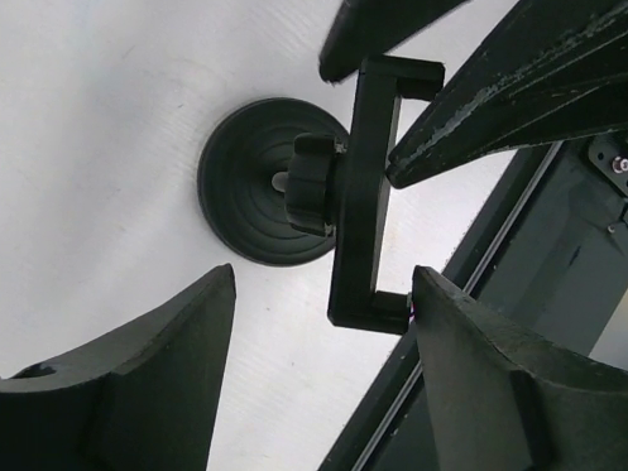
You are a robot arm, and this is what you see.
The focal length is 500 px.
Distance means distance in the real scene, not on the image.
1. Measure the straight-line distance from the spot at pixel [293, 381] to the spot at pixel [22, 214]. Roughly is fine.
approx. 21 cm
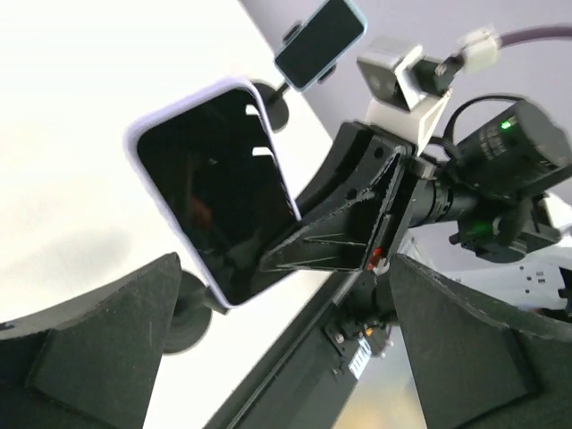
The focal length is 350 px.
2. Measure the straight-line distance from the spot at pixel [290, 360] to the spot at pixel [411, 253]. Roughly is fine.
approx. 45 cm
